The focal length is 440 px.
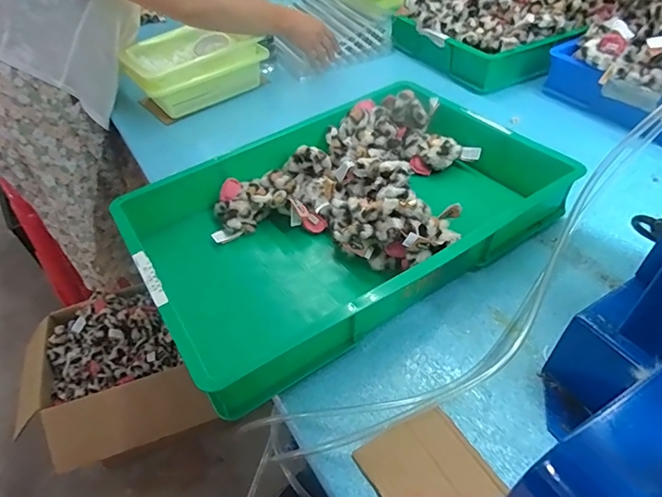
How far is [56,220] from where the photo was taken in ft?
3.615

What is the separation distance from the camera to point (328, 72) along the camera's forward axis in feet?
3.483

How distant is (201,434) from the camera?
48.75 inches

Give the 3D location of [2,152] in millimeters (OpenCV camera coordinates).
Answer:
(-776, -226, 1002)

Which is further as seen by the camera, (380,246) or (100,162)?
(100,162)

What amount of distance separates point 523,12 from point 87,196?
43.14 inches

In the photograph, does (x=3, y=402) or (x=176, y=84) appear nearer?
(x=176, y=84)

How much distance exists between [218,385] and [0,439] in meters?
1.197

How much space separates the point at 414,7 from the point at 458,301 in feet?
2.644

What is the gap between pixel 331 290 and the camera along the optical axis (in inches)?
23.52

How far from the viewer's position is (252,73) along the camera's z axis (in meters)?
0.985

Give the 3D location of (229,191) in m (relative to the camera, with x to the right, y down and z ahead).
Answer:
(-0.159, -0.088, 0.677)

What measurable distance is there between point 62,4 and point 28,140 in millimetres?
307

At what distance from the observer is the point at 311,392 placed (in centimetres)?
48.5

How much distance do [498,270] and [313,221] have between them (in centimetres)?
26.1

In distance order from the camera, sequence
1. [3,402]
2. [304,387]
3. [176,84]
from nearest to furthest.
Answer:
[304,387] < [176,84] < [3,402]

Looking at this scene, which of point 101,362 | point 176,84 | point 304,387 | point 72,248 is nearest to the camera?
point 304,387

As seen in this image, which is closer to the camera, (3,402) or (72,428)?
(72,428)

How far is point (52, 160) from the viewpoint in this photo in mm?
1011

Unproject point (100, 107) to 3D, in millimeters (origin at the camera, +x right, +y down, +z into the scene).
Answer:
(-536, -326, 999)

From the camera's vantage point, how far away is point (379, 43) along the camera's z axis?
1.116 m

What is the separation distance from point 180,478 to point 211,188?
0.919m

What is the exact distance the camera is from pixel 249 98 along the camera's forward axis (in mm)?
1011
